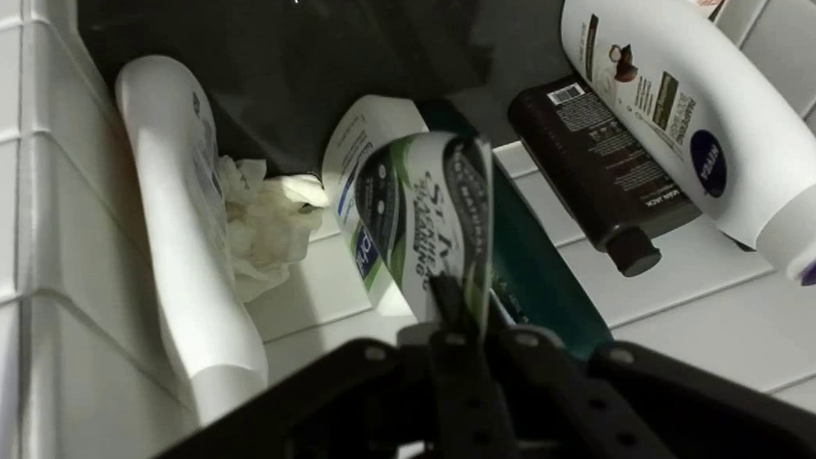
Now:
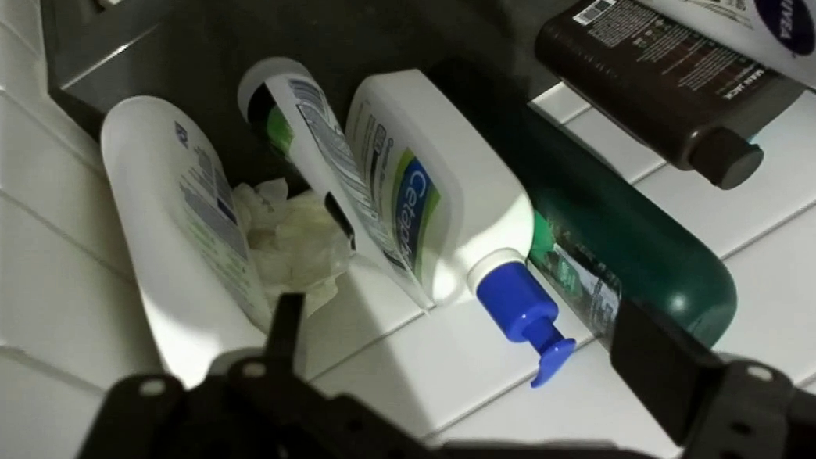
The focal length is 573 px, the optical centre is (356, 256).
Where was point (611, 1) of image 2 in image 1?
[581, 91]
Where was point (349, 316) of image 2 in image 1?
[293, 300]
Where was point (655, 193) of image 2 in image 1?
[573, 262]
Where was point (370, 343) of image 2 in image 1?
[305, 328]
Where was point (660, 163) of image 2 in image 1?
[581, 236]
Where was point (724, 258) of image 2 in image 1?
[611, 328]
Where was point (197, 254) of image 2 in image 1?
[206, 232]
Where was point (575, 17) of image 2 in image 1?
[549, 94]
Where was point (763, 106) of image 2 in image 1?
[671, 218]
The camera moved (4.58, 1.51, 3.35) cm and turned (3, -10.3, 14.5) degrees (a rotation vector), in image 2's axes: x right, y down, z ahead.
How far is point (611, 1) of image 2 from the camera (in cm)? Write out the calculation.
Same point in image 1: (581, 91)
Lens distortion: small
Without the rotation = (581, 91) rotated by (-3, 10.3, -14.5) degrees = (654, 43)
Parallax in x = 654 − 611 = 43 px
Pixels from centre = 654 − 356 = 298 px
Depth = (focal length × move right − pixels from centre × move ahead) ÷ parallax = (573 × 4.58 − 298 × 3.35) ÷ 43 = (2624.34 − 998.3) ÷ 43 = 1626.04 ÷ 43 = 37.8 cm
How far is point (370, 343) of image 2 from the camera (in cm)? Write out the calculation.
Same point in image 1: (305, 328)
Lens distortion: small
Without the rotation = (305, 328) rotated by (-3, 10.3, -14.5) degrees = (431, 356)
Parallax in x = 431 − 370 = 61 px
Pixels from centre = 431 − 356 = 75 px
Depth = (focal length × move right − pixels from centre × move ahead) ÷ parallax = (573 × 4.58 − 75 × 3.35) ÷ 61 = (2624.34 − 251.25) ÷ 61 = 2373.09 ÷ 61 = 38.9 cm
